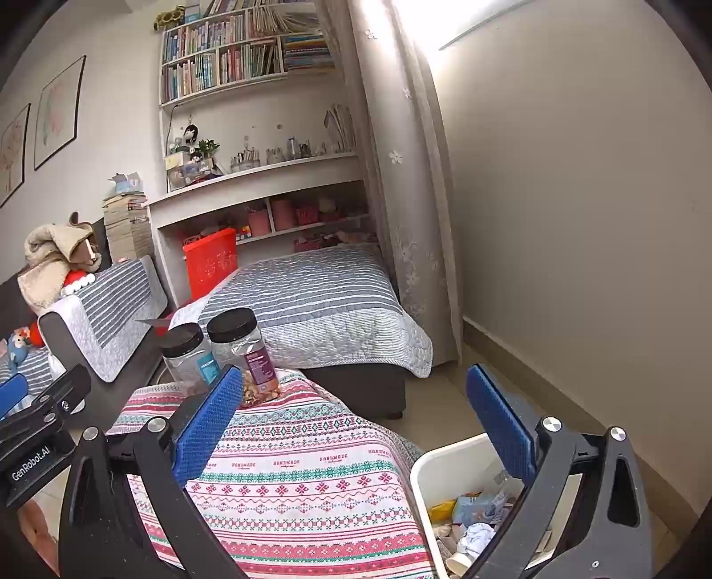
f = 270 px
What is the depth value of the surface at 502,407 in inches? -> ~3.1 inches
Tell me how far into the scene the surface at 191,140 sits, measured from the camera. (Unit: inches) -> ~41.8 inches
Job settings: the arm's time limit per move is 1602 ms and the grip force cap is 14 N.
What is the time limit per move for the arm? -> The time limit per move is 1602 ms.
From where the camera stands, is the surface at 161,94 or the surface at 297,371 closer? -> The surface at 297,371
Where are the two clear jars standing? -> The two jars are standing next to each other on the cloth-covered table.
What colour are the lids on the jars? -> Black
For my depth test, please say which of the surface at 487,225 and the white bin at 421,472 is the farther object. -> The surface at 487,225
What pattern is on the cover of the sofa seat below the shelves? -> Grey and white stripes
